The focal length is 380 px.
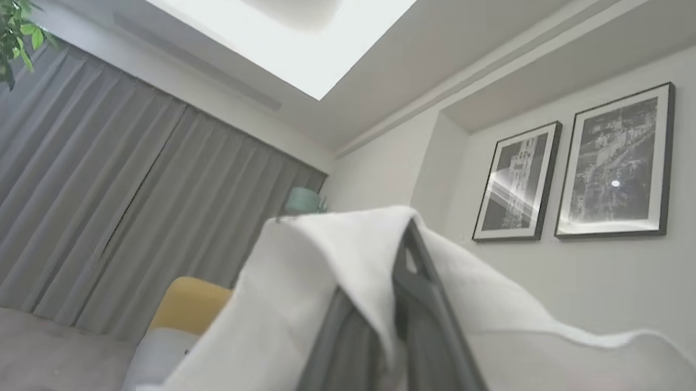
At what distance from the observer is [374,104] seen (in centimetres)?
309.1

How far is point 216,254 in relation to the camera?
3.632m

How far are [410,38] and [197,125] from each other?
2.309m

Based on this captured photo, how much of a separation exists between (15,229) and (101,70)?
4.800ft

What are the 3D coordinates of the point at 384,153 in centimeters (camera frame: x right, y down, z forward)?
(28.6, -33.3, 296.5)

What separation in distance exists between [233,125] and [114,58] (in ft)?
3.698

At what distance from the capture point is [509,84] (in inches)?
77.22

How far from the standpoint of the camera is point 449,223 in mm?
2249

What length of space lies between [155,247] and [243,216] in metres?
0.775

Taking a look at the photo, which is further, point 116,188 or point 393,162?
point 116,188

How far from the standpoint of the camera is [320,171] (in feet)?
13.504

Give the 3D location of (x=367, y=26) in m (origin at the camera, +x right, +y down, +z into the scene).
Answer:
(0.128, -1.079, 2.413)

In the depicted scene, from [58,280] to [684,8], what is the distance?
4.154 m

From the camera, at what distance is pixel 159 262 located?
3438 mm

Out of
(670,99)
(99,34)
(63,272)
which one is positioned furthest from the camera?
(99,34)

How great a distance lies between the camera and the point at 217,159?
3756 mm

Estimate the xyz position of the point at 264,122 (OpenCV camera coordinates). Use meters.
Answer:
(-0.828, -0.737, 3.931)

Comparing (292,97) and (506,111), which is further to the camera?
(292,97)

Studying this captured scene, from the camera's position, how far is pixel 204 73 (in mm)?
3674

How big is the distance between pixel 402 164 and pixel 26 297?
9.781ft

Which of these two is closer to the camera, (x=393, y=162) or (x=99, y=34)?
(x=393, y=162)

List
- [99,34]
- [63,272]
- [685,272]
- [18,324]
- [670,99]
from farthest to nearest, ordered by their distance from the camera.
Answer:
[99,34] > [63,272] > [18,324] > [670,99] > [685,272]

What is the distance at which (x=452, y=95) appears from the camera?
2358mm
